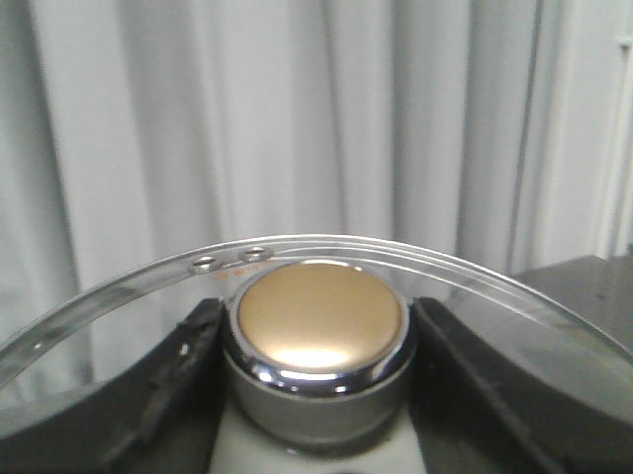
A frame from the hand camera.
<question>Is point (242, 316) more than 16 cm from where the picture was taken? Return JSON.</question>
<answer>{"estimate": false}</answer>
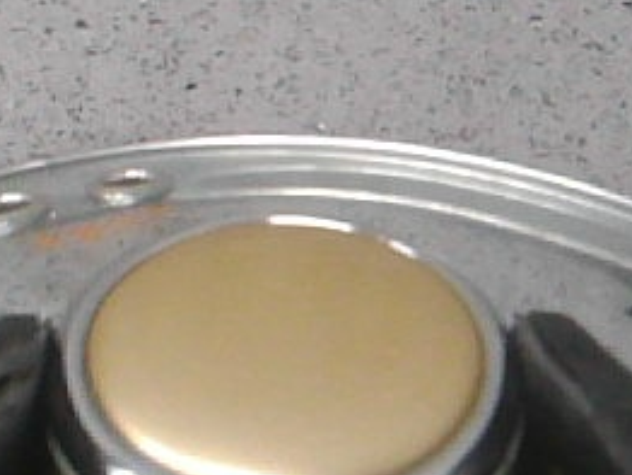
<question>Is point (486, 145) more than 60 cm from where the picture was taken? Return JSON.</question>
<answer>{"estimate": false}</answer>
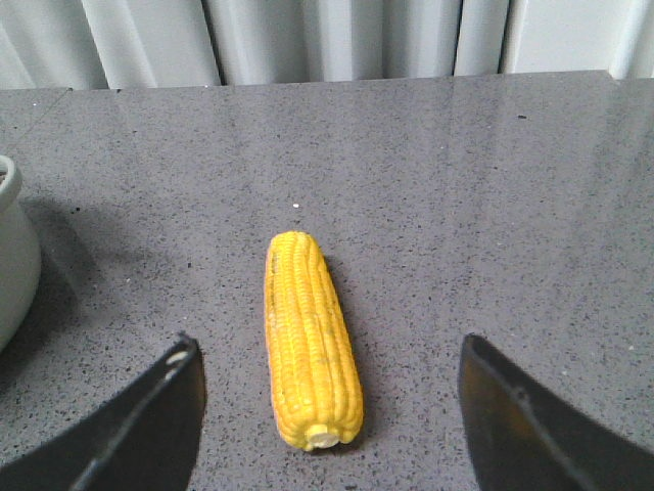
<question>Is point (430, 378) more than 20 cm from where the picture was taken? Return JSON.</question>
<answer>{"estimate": true}</answer>
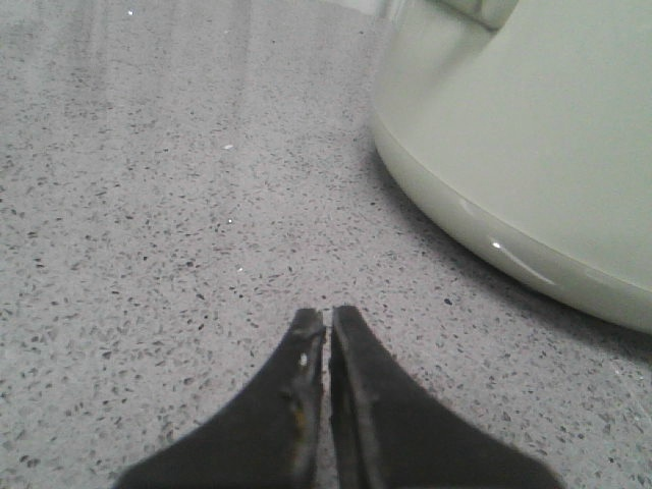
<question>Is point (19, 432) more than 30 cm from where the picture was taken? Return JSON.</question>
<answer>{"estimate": false}</answer>
